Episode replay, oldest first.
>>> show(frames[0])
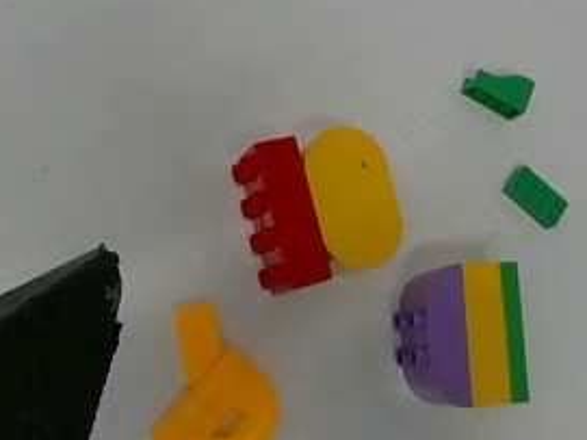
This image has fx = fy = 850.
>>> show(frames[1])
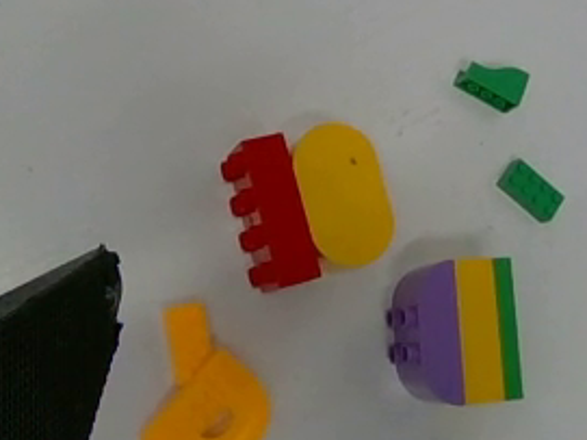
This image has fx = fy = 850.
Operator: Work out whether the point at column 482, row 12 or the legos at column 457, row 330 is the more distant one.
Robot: point at column 482, row 12
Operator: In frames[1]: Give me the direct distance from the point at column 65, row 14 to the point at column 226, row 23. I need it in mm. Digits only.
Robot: 70
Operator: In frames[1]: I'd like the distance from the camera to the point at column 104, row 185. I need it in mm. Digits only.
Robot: 371
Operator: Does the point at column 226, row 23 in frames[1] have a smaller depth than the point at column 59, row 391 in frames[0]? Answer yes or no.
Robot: no
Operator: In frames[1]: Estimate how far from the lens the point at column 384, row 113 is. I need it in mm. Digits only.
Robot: 410
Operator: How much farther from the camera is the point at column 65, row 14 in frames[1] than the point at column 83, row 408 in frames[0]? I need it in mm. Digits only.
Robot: 237
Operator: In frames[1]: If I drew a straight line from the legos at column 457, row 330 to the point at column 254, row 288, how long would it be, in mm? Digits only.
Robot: 91
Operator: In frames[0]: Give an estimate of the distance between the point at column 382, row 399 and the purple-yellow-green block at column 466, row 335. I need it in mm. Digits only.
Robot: 50
